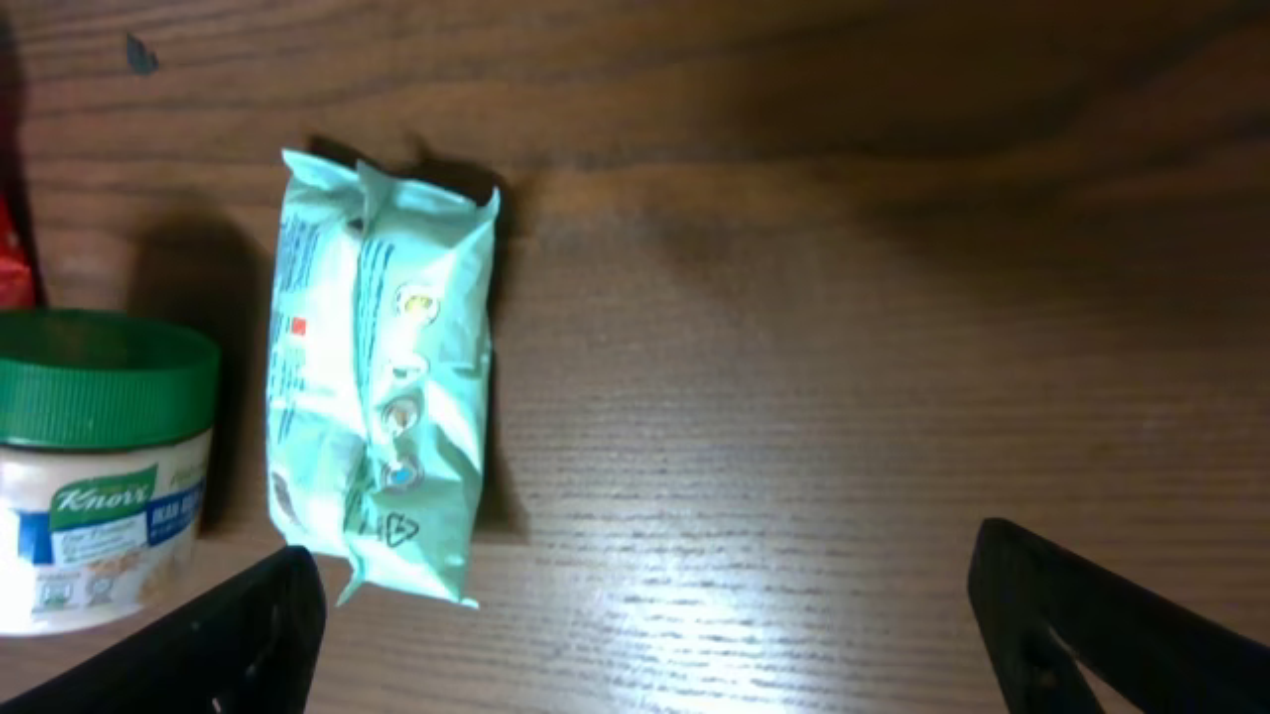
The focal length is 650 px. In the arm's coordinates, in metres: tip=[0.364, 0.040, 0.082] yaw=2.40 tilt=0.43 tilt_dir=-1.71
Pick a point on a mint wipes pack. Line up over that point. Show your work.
Mint wipes pack: at (378, 387)
Spot straight below the gripper: (710, 451)
Gap right in the picture ≈ -0.090 m
Gap up in the picture ≈ 0.018 m
Picture right, in the arm's axes = (cos(yaw), sin(yaw)) = (cos(2.40), sin(2.40)) = (-0.737, 0.675)
Picture up, in the arm's axes = (-sin(yaw), cos(yaw)) = (-0.675, -0.737)
Move = gap right × picture right + gap up × picture up = -0.090 × (-0.737, 0.675) + 0.018 × (-0.675, -0.737) = (0.054, -0.074) m
Target = tip + move = (0.364, 0.040) + (0.054, -0.074) = (0.418, -0.034) m
Length of the move = √(0.054² + (-0.074)²) = 0.092 m
Lined up before the move (within 0.02 m)? 0.092 ≥ 0.02, so no
